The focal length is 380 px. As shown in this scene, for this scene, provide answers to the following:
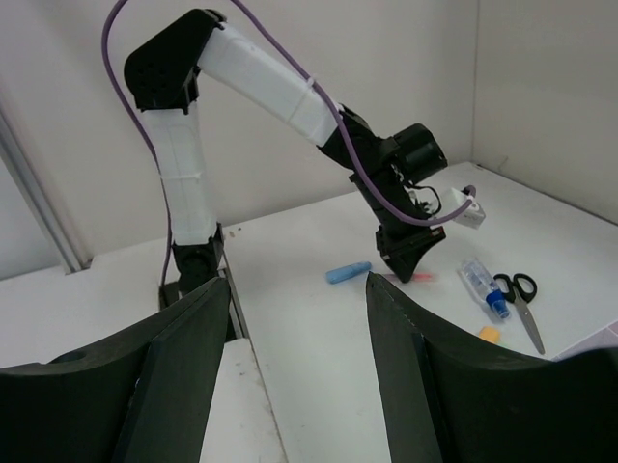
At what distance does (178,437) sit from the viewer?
9.2 cm

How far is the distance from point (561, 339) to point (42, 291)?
90.3 centimetres

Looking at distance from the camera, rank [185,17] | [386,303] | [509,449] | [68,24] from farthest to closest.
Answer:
[68,24]
[185,17]
[386,303]
[509,449]

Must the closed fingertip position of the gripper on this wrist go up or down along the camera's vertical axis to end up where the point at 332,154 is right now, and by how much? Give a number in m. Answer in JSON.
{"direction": "up", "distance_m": 0.121}

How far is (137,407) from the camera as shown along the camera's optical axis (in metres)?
0.071

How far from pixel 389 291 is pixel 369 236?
66.5cm

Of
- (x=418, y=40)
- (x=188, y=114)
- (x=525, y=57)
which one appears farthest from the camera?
(x=418, y=40)

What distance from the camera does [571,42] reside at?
722mm

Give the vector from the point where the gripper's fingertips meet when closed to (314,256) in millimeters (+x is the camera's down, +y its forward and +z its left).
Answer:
(23, 596, -12)

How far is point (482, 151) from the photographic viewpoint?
103.9 cm

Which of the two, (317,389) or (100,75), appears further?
(100,75)

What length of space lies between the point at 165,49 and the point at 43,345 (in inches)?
20.33

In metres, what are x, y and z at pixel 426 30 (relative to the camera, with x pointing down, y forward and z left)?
(-0.476, 0.882, -0.269)

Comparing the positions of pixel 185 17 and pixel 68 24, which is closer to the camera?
pixel 185 17

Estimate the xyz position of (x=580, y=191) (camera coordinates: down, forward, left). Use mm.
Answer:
(-89, 786, -562)

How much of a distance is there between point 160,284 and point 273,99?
0.442 m

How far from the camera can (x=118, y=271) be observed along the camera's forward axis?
77.9cm

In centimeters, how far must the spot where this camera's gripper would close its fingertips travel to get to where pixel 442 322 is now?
6.6

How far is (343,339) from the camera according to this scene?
0.552m

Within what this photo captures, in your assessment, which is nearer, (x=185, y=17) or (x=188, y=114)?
(x=185, y=17)

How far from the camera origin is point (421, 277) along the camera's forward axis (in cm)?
64.8

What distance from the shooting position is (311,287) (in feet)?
2.174

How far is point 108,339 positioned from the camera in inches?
3.48

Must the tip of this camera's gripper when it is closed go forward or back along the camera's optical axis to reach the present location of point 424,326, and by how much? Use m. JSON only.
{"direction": "back", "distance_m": 0.058}

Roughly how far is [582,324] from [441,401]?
58.1 cm

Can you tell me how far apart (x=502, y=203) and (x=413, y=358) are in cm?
84.9

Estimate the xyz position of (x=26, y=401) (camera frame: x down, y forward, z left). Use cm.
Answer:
(2.1, 4.7, 3.6)
